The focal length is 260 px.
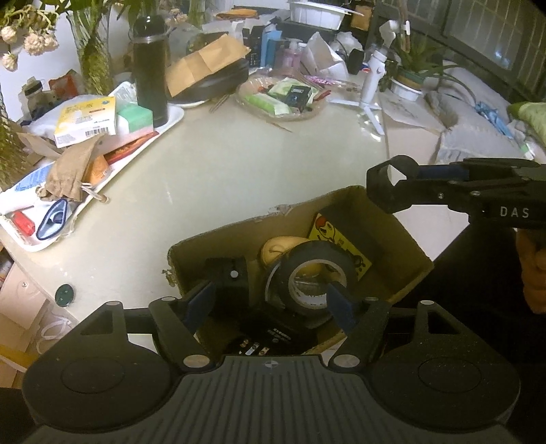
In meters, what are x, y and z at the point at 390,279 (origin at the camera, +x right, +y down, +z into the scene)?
(0.143, 0.061, 0.276)

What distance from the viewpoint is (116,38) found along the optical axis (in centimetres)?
69.9

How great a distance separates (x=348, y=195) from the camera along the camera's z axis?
297 mm

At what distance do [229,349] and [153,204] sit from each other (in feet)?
0.777

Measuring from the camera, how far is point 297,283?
0.235 m

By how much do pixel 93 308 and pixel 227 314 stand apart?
16.5 cm

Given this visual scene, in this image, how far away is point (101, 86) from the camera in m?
0.391

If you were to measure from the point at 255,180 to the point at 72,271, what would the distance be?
30.3 centimetres

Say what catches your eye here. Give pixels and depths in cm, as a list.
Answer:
- cardboard box [406,246]: 25.0 cm
- table [239,177]: 39.5 cm

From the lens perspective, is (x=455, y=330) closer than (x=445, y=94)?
Yes

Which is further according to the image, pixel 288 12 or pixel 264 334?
pixel 288 12

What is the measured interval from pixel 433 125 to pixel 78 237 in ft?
5.328

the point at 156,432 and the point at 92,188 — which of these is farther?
the point at 92,188

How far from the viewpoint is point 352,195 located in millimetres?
299

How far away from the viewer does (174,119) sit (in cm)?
47.6

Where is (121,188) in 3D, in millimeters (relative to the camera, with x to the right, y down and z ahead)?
(-237, -64, 351)

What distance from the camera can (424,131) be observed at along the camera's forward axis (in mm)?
1141

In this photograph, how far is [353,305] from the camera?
10.2 centimetres
